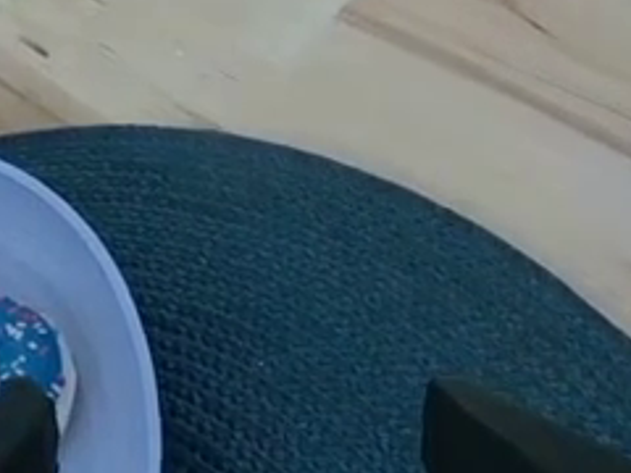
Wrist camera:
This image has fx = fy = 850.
How far away from the viewer does point column 340, row 440 sit?
A: 11.5 centimetres
B: 19.2 centimetres
B

How much farther from the camera is point column 22, row 40 than point column 571, row 137?
A: 4.7 centimetres
B: 9.8 centimetres
C: 20.4 centimetres
D: 2.3 centimetres
A

What distance separates point column 6, row 137 from the camera?
A: 25.0 centimetres
B: 49.5 centimetres
C: 98.0 centimetres
D: 193.9 centimetres
A

Who is nearer to the camera, point column 387, row 266 or point column 193, row 9?
A: point column 387, row 266
B: point column 193, row 9
A

